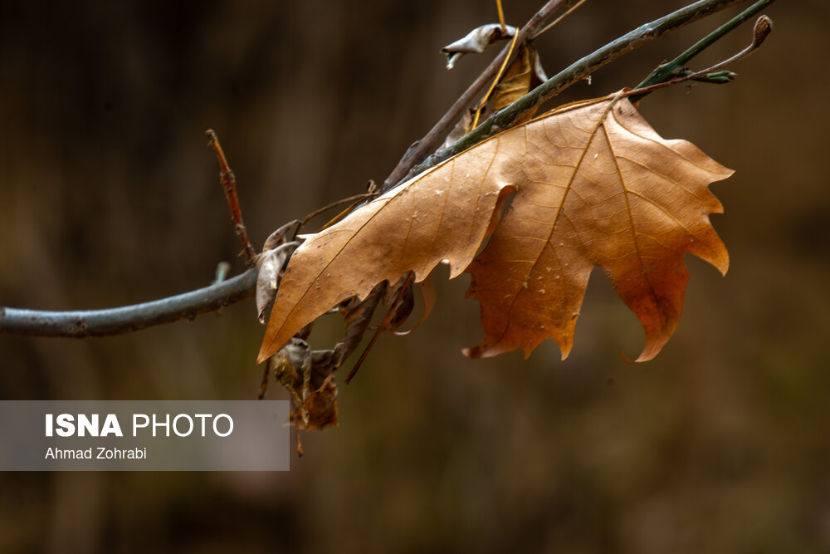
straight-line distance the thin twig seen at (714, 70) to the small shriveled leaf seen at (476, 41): 0.09m
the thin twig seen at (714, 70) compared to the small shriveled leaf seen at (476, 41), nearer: the thin twig
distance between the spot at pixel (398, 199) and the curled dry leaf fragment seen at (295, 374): 0.07m
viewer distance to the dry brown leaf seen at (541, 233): 0.28m
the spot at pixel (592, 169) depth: 0.28m
